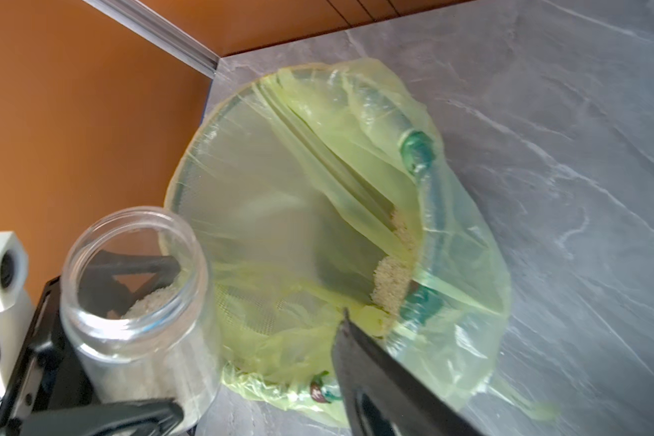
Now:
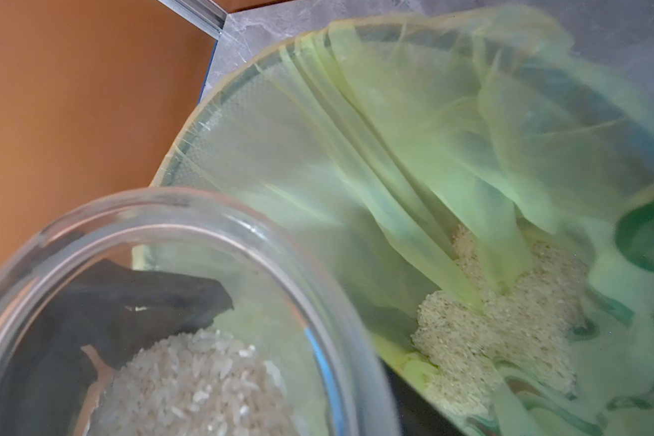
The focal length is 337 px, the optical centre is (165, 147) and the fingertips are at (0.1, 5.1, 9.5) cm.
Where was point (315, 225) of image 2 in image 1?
[289, 206]
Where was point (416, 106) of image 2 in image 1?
[328, 113]
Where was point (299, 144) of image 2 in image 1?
[272, 146]
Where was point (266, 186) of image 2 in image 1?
[252, 178]
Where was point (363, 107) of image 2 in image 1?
[304, 118]
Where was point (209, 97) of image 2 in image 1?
[209, 117]
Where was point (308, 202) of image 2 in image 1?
[282, 189]
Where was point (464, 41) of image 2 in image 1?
[339, 78]
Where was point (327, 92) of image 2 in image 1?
[283, 110]
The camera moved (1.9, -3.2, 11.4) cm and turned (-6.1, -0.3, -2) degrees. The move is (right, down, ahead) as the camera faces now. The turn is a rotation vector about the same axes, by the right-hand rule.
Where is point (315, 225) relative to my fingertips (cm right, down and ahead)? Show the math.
In image 1: (289, 206)
Lens distortion: small
Corrected for the turn = (289, 206) rotated by (6.1, 0.3, 2) degrees = (288, 174)
Parallax in y = 174 - 225 = -51 px
Pixels from centre = 174 - 147 = 27 px
Depth = (focal length · move down - pixels from centre · move ahead) / parallax = (337 · (-3.2) - 27 · 11.4) / (-51) = (-1078.4 - 307.8) / (-51) = -1386.2 / (-51) = 27.2 cm
Right of the camera ≈ 12.2 cm
Down from the camera ≈ 5.8 cm
From the fingertips = (right, down, depth) - fingertips = (12.2, 5.8, 27.2) - (0.1, 5.1, 9.5) = (12.1, 0.7, 17.7) cm
Between the fingers? no
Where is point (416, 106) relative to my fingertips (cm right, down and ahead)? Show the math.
In image 1: (328, 113)
Lens distortion: small
Corrected for the turn = (328, 113) rotated by (6.1, 0.3, 2) degrees = (335, 82)
Parallax in x = 335 - 416 = -81 px
Pixels from centre = 335 - 165 = 170 px
Depth = (focal length · move right - pixels from centre · move ahead) / parallax = (337 · 1.9 - 170 · 11.4) / (-81) = (640.3 - 1938) / (-81) = -1297.7 / (-81) = 16.0 cm
Right of the camera ≈ 12.0 cm
Down from the camera ≈ -1.8 cm
From the fingertips = (right, down, depth) - fingertips = (12.0, -1.8, 16.0) - (0.1, 5.1, 9.5) = (11.9, -6.9, 6.5) cm
Between the fingers? no
